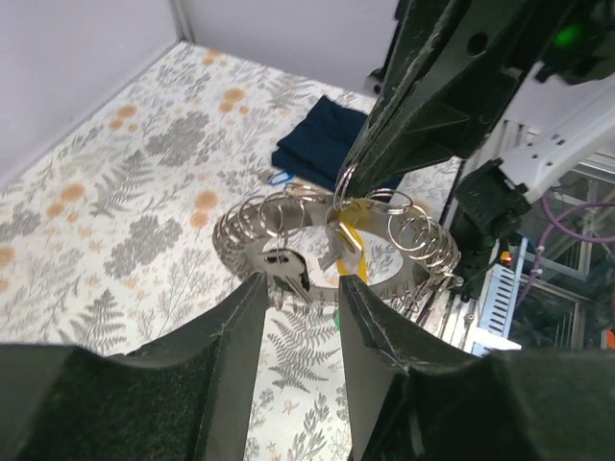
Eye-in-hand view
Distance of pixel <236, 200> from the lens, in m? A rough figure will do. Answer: 0.64 m
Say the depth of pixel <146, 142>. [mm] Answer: 711 mm
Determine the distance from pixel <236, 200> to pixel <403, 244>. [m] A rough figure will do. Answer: 0.49 m
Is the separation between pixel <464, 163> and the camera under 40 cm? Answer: no
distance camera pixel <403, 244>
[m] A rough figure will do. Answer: 0.18 m
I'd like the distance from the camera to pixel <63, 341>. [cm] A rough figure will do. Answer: 50 cm
